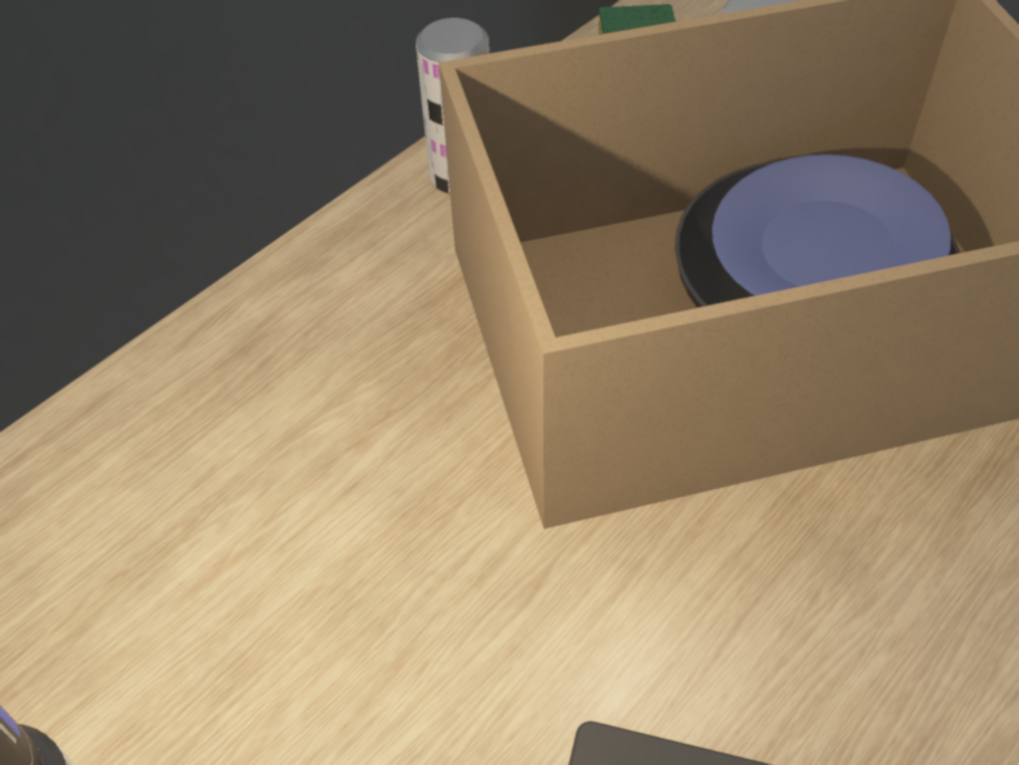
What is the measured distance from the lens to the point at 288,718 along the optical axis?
632 millimetres

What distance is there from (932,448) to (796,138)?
264 mm

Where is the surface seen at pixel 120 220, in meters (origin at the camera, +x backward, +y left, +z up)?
(-1.943, 0.674, 0.281)

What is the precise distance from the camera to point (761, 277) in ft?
2.544

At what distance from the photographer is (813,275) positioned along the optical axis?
0.780 metres

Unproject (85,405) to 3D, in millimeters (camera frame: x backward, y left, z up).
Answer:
(-777, 295, -16)

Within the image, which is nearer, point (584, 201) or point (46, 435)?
point (46, 435)

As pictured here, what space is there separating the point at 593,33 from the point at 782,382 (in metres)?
0.517

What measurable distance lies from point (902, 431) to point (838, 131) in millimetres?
261

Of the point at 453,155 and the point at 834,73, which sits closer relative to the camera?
the point at 453,155

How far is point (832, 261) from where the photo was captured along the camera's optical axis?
786 millimetres

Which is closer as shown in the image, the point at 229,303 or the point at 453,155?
the point at 453,155

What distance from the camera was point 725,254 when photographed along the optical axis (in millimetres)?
786

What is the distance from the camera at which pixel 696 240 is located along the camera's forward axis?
32.23 inches

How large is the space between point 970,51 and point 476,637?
53.0cm

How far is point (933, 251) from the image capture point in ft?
2.513

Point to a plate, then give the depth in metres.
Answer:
(825, 223), 0.810 metres

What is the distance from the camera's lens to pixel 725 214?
81.1 cm
